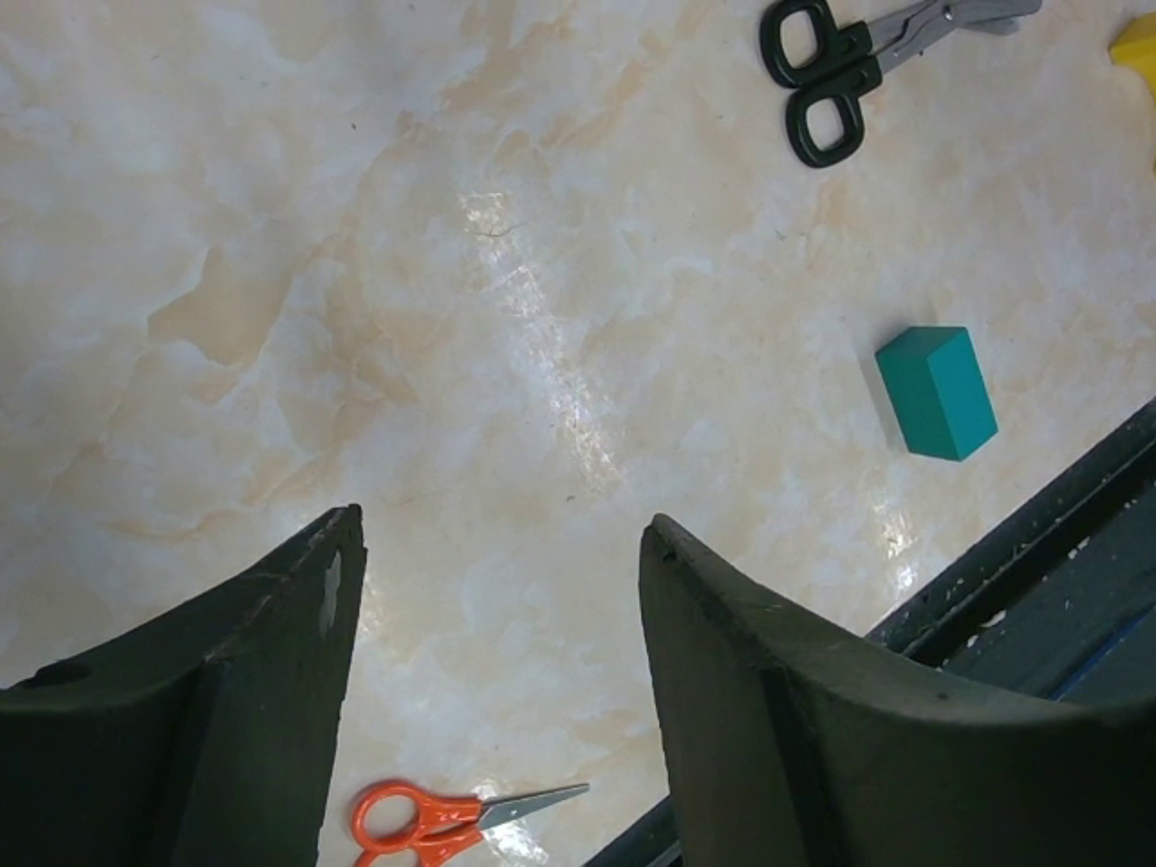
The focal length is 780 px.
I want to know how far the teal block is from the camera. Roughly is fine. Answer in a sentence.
The teal block has a depth from the camera of 31 centimeters.
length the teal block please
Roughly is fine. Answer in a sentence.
The true length of the teal block, not its pixel size, is 6 centimeters.
